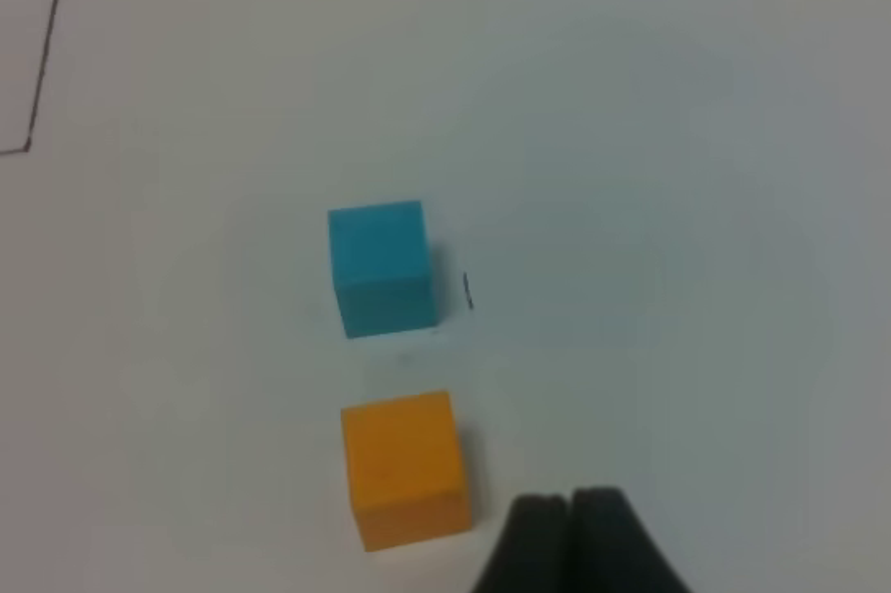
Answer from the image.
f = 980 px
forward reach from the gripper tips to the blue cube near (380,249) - 28.6 centimeters
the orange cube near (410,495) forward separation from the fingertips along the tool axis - 19.3 centimeters
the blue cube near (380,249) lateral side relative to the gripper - left
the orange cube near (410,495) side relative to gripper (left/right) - left
